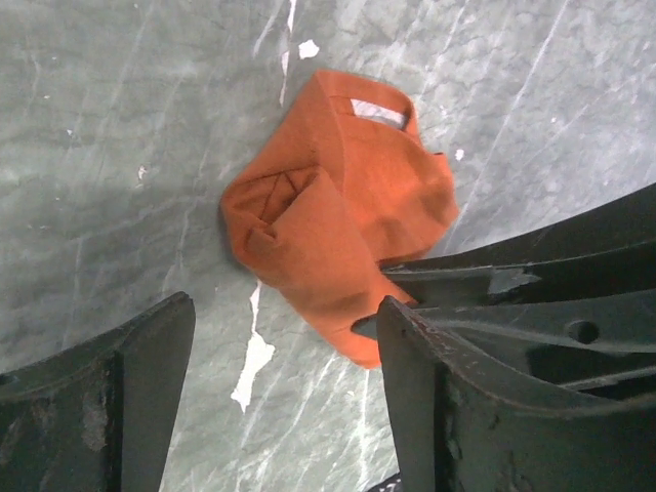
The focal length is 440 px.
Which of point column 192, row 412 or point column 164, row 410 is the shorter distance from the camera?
Point column 164, row 410.
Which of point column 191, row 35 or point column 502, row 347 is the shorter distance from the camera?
Point column 191, row 35.
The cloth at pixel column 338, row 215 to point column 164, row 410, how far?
8 cm.
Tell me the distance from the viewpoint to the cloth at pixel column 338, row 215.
16 cm.
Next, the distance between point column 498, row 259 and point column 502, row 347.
3 cm.
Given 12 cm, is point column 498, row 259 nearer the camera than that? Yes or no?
No.
